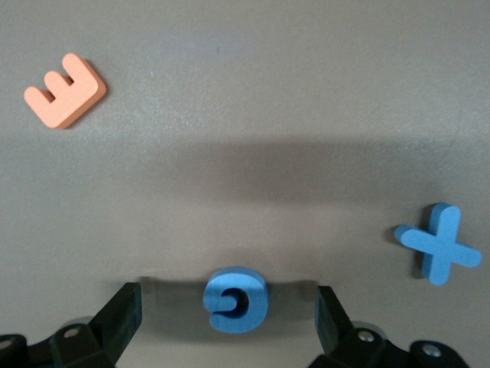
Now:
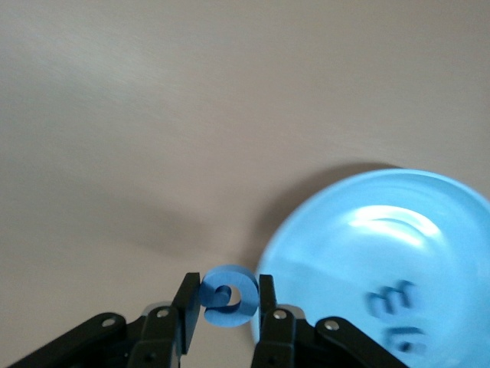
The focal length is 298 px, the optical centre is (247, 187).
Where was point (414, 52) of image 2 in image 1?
out of view
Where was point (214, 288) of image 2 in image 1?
moved
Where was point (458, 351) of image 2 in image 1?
out of view
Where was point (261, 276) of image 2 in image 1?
on the gripper
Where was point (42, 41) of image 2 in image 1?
out of view
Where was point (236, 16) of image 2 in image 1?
out of view
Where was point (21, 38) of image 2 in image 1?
out of view
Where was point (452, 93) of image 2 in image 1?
out of view
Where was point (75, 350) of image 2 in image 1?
on the gripper
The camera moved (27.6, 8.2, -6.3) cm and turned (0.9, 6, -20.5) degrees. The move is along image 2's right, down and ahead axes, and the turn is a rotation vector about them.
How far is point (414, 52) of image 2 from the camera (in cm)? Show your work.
Match in image 1: out of view, so can't triangulate
Depth ≈ 21.6 cm
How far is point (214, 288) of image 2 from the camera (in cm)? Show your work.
Match in image 1: it moved, so can't triangulate
Depth ≈ 15.1 cm
